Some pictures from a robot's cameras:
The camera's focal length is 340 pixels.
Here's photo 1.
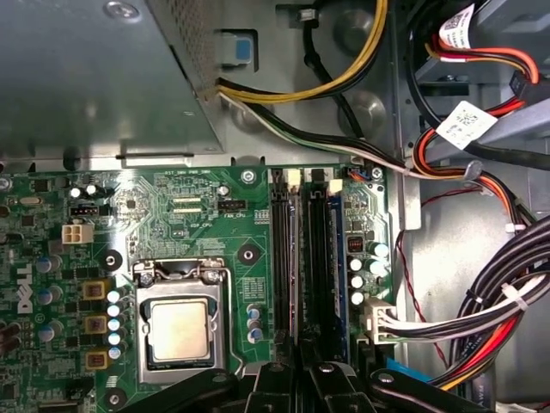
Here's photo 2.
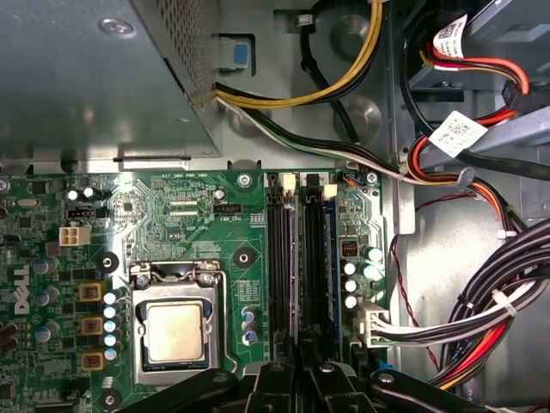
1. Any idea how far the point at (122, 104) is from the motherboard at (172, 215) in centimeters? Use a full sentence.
Measured in 3D, the distance from the point at (122, 104) to the motherboard at (172, 215) is 9.2cm.
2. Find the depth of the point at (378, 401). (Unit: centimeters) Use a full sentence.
The estimated depth of the point at (378, 401) from the camera is 9.6cm.
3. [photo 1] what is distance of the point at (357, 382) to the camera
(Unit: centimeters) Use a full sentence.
The depth at the point at (357, 382) is 9.3cm.
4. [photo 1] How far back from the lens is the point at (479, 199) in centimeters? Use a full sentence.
The camera is separated from the point at (479, 199) by 21.4cm.
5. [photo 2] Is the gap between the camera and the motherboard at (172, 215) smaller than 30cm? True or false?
true
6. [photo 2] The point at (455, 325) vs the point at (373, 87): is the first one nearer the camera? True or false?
true
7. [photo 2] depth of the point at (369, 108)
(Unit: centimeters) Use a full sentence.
Looking through the camera, the point at (369, 108) is about 20.9cm away.
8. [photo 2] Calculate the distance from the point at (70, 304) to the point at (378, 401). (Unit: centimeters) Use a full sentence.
The estimated distance from the point at (378, 401) to the point at (70, 304) is 16.7cm.
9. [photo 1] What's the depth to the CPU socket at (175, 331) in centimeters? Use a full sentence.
The CPU socket at (175, 331) lies at roughly 18.1cm from the camera.
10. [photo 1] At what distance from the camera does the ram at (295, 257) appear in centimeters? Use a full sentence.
The ram at (295, 257) sits 17.9cm from the camera.
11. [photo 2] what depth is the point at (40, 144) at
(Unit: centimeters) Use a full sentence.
The range from the camera to the point at (40, 144) is 15.6cm.
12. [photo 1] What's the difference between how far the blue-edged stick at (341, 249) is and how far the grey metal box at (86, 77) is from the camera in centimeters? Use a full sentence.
The difference in camera distance, the blue-edged stick at (341, 249) minus the grey metal box at (86, 77), is 8.0cm.
